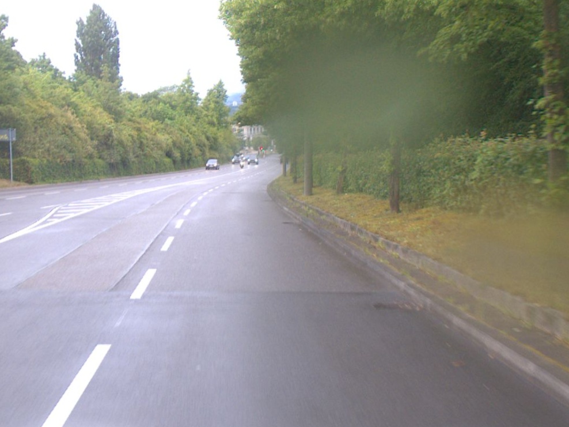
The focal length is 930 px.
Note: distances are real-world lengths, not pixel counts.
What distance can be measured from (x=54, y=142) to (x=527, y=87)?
45.3m

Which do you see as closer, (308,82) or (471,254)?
(471,254)

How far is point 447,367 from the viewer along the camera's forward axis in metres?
7.42

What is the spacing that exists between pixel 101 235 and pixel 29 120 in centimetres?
3671

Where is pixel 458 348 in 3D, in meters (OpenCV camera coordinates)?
(1.50, 1.11, 8.18)

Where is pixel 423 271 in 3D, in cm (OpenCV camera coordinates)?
(187, 74, 1264)

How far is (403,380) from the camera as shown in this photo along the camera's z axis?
23.1 ft

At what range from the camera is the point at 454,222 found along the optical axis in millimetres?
16051

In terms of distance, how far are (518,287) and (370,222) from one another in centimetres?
1005

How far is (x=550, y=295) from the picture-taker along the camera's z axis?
8628 mm

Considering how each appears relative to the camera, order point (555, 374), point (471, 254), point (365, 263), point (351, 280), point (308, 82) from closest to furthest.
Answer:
point (555, 374) < point (471, 254) < point (351, 280) < point (365, 263) < point (308, 82)

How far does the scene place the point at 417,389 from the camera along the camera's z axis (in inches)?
263

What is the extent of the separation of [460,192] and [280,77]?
71.2ft

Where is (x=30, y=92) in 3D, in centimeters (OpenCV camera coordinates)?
(-1732, -787, 6260)

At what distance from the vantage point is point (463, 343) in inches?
333

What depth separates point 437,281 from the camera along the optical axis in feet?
38.4

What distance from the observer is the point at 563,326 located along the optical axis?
304 inches

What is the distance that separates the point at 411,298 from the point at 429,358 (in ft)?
11.3

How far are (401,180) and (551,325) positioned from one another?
12825mm

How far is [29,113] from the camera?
57799 millimetres

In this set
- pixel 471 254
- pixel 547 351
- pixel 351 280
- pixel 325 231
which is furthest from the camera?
pixel 325 231

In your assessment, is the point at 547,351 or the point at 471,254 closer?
the point at 547,351

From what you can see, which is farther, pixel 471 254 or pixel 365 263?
pixel 365 263
